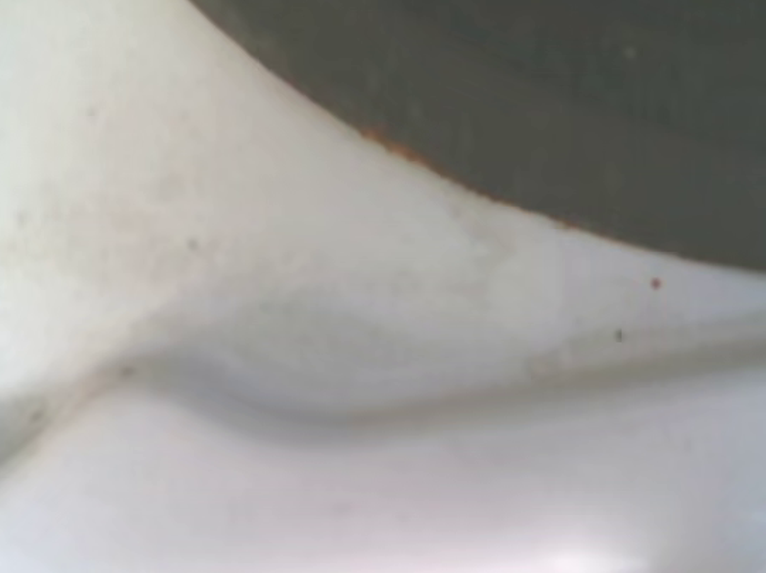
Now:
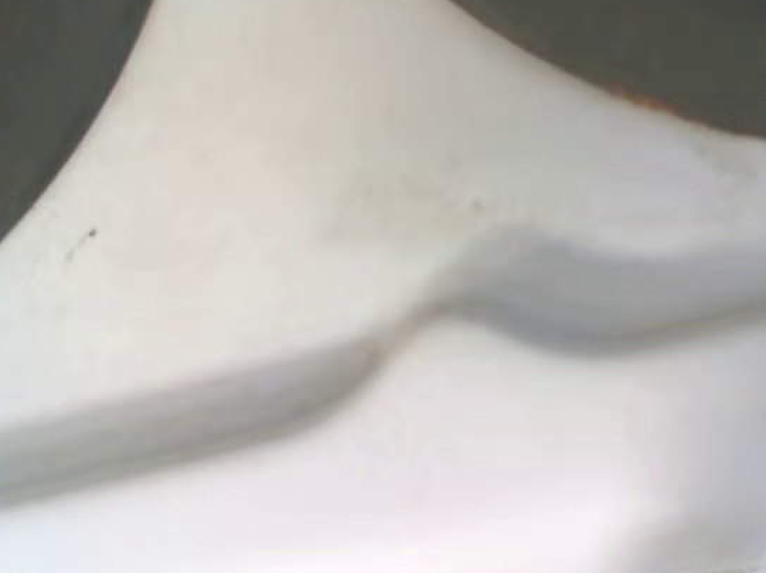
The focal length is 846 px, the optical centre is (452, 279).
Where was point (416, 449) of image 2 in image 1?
[69, 546]
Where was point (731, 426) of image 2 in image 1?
[446, 533]
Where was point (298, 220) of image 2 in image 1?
out of view
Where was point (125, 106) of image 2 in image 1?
out of view
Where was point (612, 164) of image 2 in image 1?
[357, 216]
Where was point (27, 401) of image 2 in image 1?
out of view
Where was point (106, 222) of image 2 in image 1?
out of view
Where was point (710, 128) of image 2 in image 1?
[468, 189]
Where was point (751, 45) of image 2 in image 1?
[518, 106]
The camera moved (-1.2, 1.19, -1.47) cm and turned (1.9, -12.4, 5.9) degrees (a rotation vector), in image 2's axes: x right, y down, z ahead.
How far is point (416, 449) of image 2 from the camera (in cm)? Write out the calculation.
Match in image 1: (69, 546)
Lens distortion: small
Without the rotation = (69, 546) rotated by (-1.9, 12.4, -5.9) degrees = (298, 585)
Parallax in y = 585 - 449 = 136 px
Pixels from centre = 585 - 279 = 306 px
Depth = (focal length * move down - pixels from centre * move ahead) / parallax = (846 * 1.19 - 306 * (-1.47)) / 136 = (1006.74 - (-449.82)) / 136 = 1456.56 / 136 = 10.7 cm
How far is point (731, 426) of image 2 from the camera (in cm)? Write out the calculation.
Match in image 1: (446, 533)
Lens distortion: small
Without the rotation = (446, 533) rotated by (-1.9, 12.4, -5.9) degrees = (661, 561)
Parallax in y = 561 - 426 = 135 px
Pixels from centre = 561 - 279 = 282 px
Depth = (focal length * move down - pixels from centre * move ahead) / parallax = (846 * 1.19 - 282 * (-1.47)) / 135 = (1006.74 - (-414.54)) / 135 = 1421.28 / 135 = 10.5 cm
